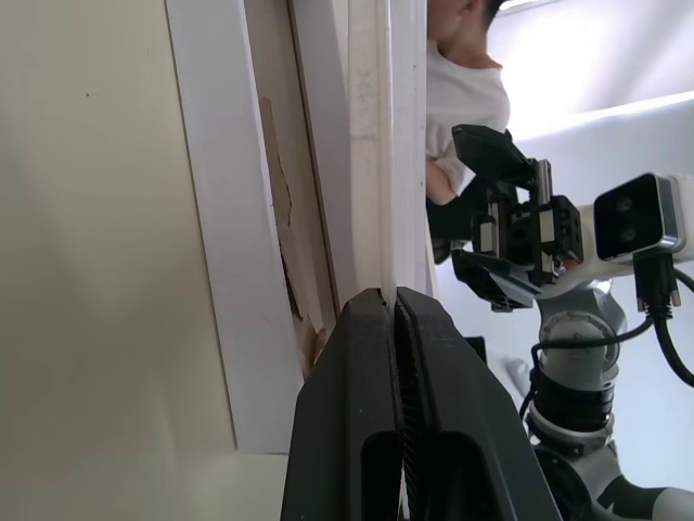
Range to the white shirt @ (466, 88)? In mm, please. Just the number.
967
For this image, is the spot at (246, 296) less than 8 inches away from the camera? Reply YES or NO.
YES
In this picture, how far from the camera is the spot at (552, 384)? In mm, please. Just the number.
337
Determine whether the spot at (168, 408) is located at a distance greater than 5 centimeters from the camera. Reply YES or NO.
YES
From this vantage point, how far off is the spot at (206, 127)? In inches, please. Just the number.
4.4
